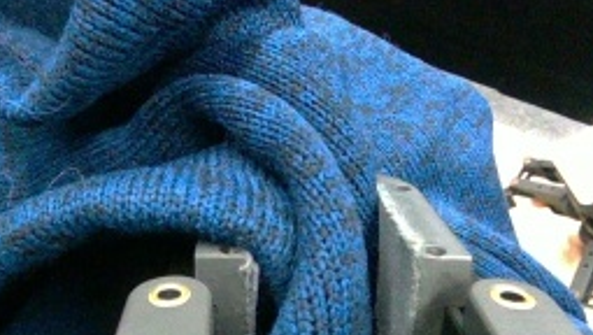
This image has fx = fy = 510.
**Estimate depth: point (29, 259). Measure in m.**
0.079 meters.

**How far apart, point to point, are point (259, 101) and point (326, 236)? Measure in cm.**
2.6 centimeters.

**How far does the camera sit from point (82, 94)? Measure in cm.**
8.6 centimeters.

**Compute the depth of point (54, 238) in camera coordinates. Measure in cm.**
7.9 centimeters.

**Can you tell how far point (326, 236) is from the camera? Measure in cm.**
8.3 centimeters.

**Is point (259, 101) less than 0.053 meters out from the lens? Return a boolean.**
False

